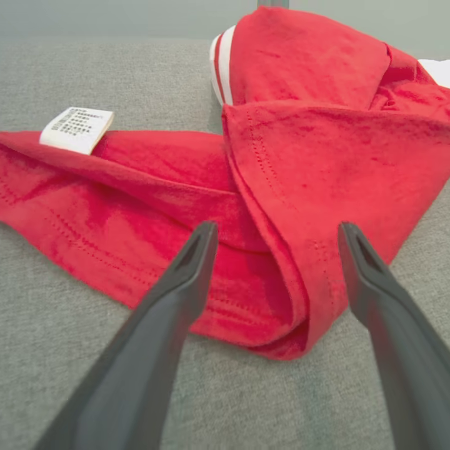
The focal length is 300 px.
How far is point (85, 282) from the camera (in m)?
0.132
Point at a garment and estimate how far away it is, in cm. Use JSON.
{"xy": [341, 147], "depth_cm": 17.3}
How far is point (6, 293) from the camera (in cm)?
12.5
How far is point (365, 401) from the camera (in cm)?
12.7
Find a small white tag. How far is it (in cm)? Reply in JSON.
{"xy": [75, 130], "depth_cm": 15.5}
